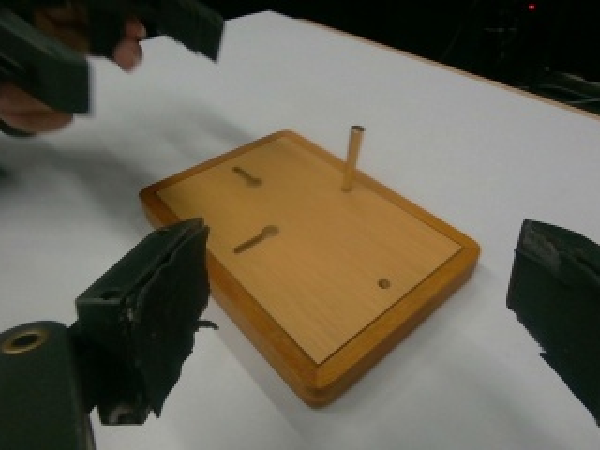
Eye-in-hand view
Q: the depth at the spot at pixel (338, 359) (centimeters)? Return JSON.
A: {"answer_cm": 16.8}
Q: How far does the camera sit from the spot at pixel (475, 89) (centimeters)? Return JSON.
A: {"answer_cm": 40.8}
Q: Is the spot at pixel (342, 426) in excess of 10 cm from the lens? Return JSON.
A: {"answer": true}
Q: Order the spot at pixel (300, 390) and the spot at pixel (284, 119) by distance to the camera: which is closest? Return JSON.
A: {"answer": "spot at pixel (300, 390)"}
